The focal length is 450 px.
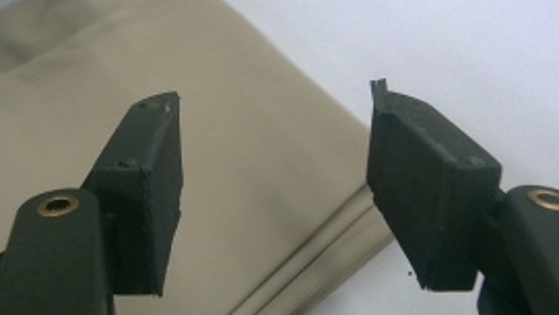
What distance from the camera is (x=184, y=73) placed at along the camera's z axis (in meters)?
0.201

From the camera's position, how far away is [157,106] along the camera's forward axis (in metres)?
0.099

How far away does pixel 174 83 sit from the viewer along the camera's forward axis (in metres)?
0.197

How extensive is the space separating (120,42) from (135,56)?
14 millimetres

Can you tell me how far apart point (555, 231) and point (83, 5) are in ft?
0.773

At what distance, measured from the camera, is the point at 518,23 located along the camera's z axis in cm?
21.3

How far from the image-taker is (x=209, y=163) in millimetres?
175

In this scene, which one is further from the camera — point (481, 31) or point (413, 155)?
point (481, 31)

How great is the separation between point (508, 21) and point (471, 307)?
0.136 metres

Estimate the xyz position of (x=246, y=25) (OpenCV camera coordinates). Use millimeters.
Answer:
(-16, -65, 216)

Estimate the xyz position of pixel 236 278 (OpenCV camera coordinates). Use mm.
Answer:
(-15, 41, 152)

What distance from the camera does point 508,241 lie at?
70 millimetres

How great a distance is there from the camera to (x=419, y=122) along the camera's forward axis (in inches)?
3.59

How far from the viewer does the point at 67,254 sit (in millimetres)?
59

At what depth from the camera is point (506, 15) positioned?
21.6cm

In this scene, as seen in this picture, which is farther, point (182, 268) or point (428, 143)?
point (182, 268)

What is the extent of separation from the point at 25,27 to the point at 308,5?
14.7 cm

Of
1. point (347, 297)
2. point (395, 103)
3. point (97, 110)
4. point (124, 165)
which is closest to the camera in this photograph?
point (124, 165)

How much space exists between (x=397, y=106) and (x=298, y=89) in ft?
0.317

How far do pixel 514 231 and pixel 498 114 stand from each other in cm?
13.2

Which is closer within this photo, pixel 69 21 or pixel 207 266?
pixel 207 266

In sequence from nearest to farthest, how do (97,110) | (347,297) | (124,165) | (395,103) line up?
(124,165) → (395,103) → (347,297) → (97,110)

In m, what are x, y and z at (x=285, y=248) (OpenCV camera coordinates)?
(0.002, 0.031, 0.158)
